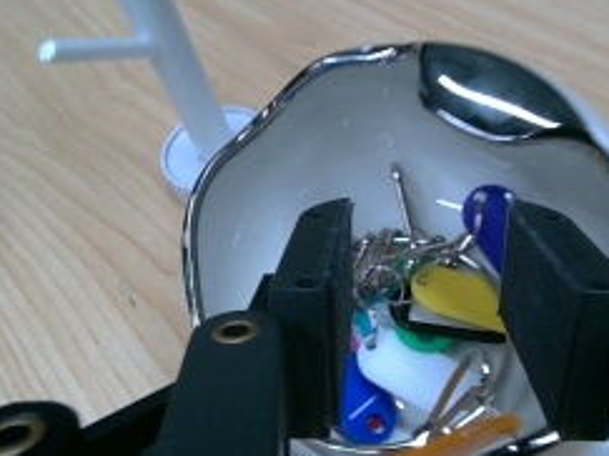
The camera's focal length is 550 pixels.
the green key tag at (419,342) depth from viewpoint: 192 mm
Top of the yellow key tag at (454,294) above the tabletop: 39 mm
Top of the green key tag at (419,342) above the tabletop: 31 mm
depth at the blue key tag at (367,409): 188 mm
